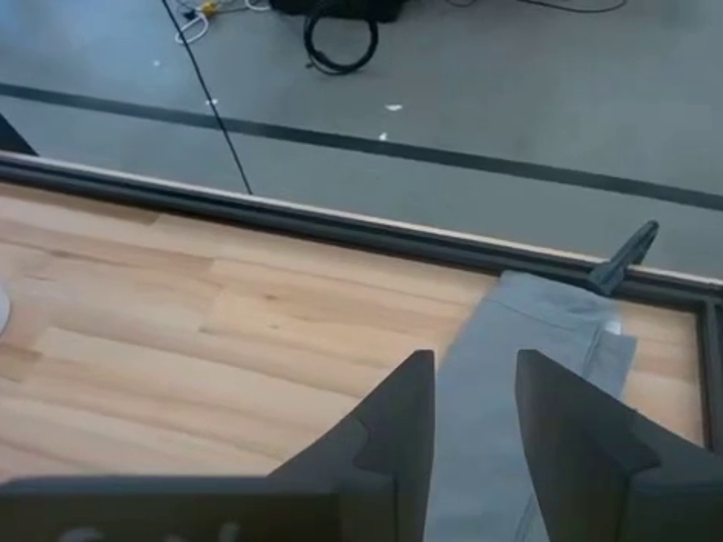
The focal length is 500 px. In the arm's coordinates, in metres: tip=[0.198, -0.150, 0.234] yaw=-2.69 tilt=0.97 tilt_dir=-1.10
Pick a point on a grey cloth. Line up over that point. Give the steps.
Grey cloth: pixel (485, 385)
Where the gripper would land: (465, 534)
Offset right in the image ≈ 0.019 m
Offset up in the image ≈ 0.101 m
Image right, in the arm's axes = (cos(yaw), sin(yaw)) = (cos(-2.69), sin(-2.69)) = (-0.900, -0.436)
Image up, in the arm's axes = (-sin(yaw), cos(yaw)) = (0.436, -0.900)
Move = offset right · image right + offset up · image up = 0.019 · (-0.900, -0.436) + 0.101 · (0.436, -0.900) = (0.027, -0.099) m
Target = tip + move = (0.198, -0.150) + (0.027, -0.099) = (0.225, -0.249) m
Length of the move = √(0.027² + (-0.099)²) = 0.103 m
Lined up already (within 0.02 m)? 0.103 ≥ 0.02, so no
